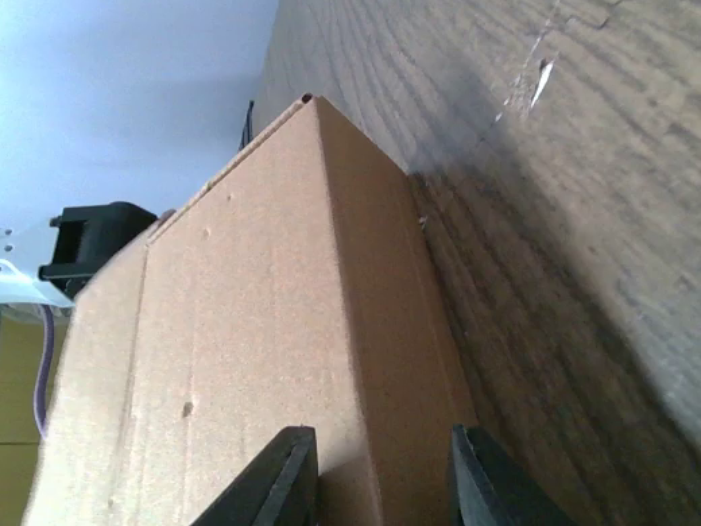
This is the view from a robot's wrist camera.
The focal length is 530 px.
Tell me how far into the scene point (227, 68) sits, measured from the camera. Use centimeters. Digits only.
67
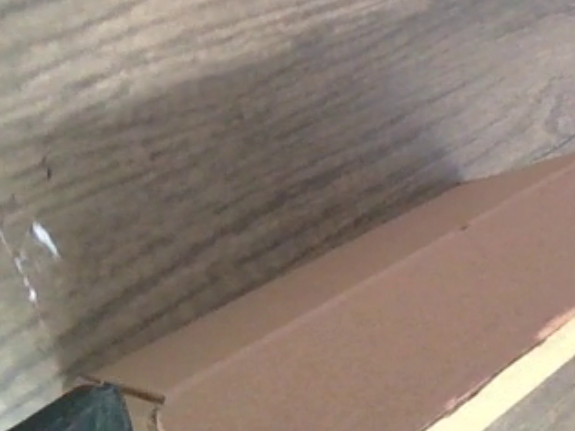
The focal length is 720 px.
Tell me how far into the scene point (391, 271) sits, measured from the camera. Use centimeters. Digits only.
19
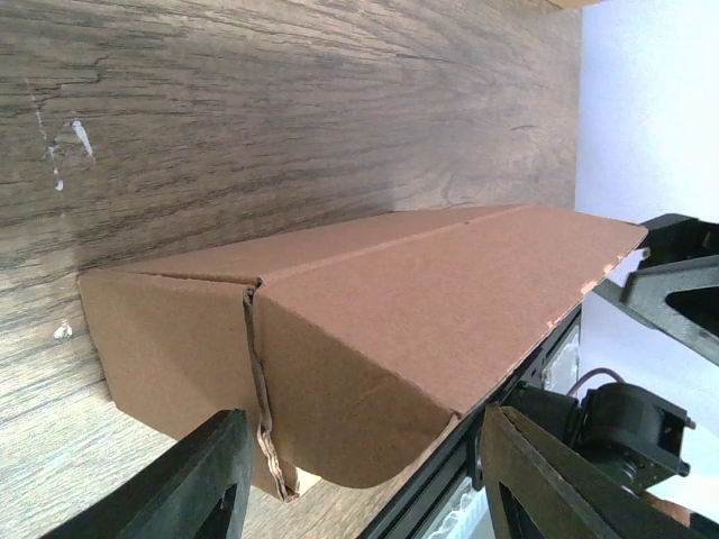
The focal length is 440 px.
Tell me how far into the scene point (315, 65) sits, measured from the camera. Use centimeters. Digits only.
22
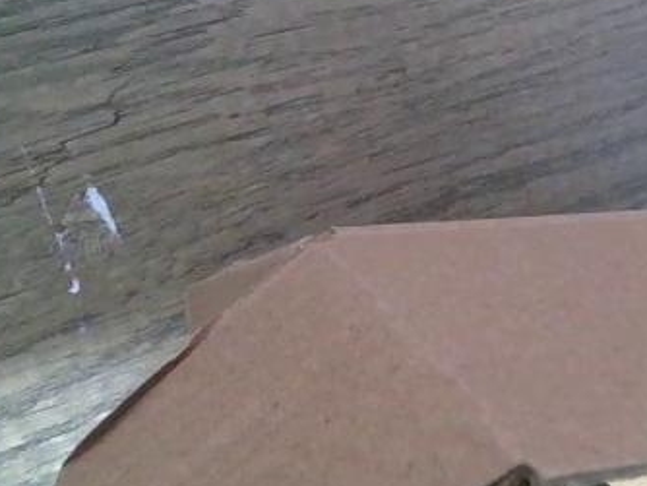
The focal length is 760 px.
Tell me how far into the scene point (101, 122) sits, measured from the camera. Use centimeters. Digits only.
17
